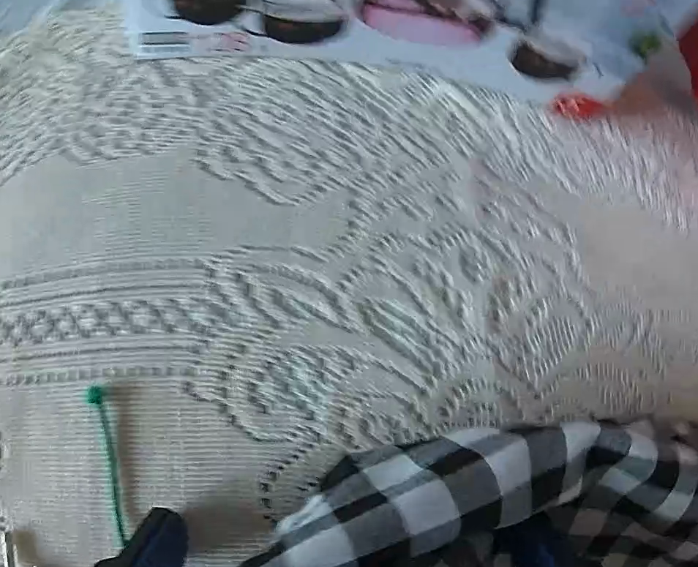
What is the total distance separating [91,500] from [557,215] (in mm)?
176

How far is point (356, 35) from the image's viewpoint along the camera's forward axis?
14.3 centimetres

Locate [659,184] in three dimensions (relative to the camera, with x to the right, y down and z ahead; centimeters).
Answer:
(14.3, -5.4, 17.1)

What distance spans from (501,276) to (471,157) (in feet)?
0.148

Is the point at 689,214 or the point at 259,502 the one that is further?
the point at 689,214

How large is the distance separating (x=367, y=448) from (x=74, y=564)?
91 millimetres

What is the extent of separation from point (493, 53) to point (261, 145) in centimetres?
9.0

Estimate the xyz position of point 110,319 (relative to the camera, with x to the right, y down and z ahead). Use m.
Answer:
(-0.068, 0.008, 0.115)

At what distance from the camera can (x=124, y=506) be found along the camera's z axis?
9.7cm

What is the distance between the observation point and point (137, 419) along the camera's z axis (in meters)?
0.107

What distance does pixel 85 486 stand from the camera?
0.323 ft

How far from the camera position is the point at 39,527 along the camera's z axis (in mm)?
91

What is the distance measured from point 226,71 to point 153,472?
5.41 inches

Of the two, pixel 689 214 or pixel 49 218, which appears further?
pixel 689 214

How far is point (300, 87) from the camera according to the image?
15.2cm

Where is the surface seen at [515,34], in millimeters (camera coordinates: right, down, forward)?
(57, -91, 134)

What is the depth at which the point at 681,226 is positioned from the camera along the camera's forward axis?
0.165 metres

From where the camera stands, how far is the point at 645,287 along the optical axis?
0.487ft

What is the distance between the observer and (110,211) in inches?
4.97

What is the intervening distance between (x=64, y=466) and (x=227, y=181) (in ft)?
0.319
